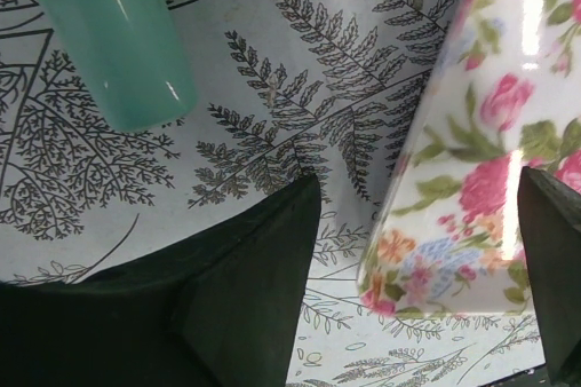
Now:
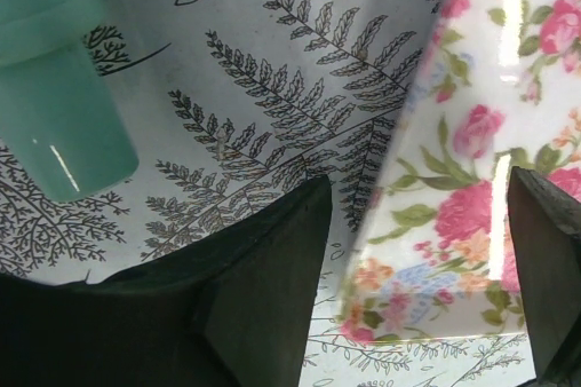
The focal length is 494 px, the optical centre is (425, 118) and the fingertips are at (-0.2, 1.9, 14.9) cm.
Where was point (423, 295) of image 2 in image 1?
[445, 271]
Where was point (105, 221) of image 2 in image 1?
[156, 164]
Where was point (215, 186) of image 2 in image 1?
[264, 134]
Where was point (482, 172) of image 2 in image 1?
[508, 145]
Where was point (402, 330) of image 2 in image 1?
[423, 304]
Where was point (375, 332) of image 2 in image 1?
[397, 305]
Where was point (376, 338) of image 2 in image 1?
[398, 310]
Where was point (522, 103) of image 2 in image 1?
[551, 74]
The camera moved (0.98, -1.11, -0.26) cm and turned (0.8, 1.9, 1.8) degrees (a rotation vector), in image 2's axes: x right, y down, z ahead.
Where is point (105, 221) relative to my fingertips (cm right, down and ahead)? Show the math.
Same point in image 1: (156, 164)
Lens distortion: small
With the camera's turn undone = (156, 164) rotated by (-0.8, -1.9, -1.8) degrees = (136, 181)
Shift in y = 181 - 221 = -40 px
Pixels from centre = 181 - 118 = 63 px
Depth = (focal length · move down - pixels from centre · move ahead) / shift = (494 · (-1.11) - 63 · (-0.26)) / (-40) = (-548.34 - (-16.38)) / (-40) = -531.96 / (-40) = 13.3 cm
Right of the camera = (x - centre x) · depth / focal length = (105 - 425) · 13.3 / 494 = -8.6 cm
Down from the camera = (y - centre y) · depth / focal length = (221 - 118) · 13.3 / 494 = 2.8 cm
Offset = (right, down, depth) - fingertips = (-8.6, 2.8, 13.3) - (-0.2, 1.9, 14.9) = (-8.4, 0.9, -1.6) cm
Between the fingers? no
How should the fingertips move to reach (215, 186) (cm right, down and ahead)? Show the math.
Same point in image 1: (264, 134)
Lens distortion: small
With the camera's turn undone = (264, 134) rotated by (-0.8, -1.9, -1.8) degrees = (246, 147)
Shift in y = 147 - 186 = -39 px
Pixels from centre = 147 - 118 = 29 px
Depth = (focal length · move down - pixels from centre · move ahead) / shift = (494 · (-1.11) - 29 · (-0.26)) / (-39) = (-548.34 - (-7.54)) / (-39) = -540.8 / (-39) = 13.9 cm
Right of the camera = (x - centre x) · depth / focal length = (215 - 425) · 13.9 / 494 = -5.9 cm
Down from the camera = (y - centre y) · depth / focal length = (186 - 118) · 13.9 / 494 = 1.9 cm
Offset = (right, down, depth) - fingertips = (-5.9, 1.9, 13.9) - (-0.2, 1.9, 14.9) = (-5.7, 0.0, -1.0) cm
Between the fingers? no
